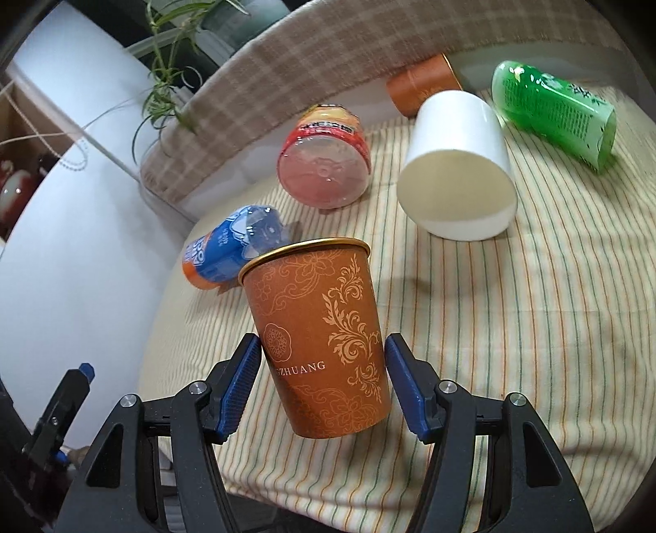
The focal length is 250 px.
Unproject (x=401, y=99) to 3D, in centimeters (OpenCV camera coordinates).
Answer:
(9.0, -20.0, 23.2)

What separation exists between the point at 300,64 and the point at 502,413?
1.221 ft

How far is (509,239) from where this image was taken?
131 millimetres

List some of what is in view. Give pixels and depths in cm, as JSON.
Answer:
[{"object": "white cup", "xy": [459, 164], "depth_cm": 10.4}, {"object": "orange paper cup", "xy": [324, 340], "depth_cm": 9.9}]

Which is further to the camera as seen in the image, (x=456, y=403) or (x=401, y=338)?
(x=401, y=338)

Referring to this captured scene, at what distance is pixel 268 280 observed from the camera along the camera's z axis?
0.344ft

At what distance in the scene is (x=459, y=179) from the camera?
0.112m

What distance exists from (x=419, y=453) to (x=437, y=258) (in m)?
0.123

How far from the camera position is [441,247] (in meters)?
0.161

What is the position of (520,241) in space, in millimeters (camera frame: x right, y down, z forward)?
(127, -20, 126)

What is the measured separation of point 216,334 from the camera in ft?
0.854

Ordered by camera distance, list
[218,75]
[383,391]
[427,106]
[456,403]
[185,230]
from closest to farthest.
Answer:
[456,403], [383,391], [427,106], [218,75], [185,230]

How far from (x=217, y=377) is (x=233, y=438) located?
0.143 m

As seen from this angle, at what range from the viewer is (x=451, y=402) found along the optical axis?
6.6cm

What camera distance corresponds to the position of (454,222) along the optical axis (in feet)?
0.463

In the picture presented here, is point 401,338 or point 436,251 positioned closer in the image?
point 401,338

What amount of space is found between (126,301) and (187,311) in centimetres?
23.4

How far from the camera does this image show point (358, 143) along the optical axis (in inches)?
7.50
